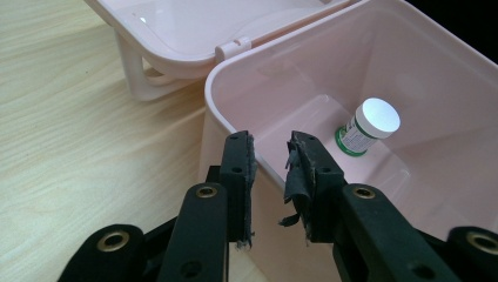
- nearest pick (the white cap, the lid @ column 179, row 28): lid
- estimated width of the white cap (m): 0.038
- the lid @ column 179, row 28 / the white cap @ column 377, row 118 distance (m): 0.193
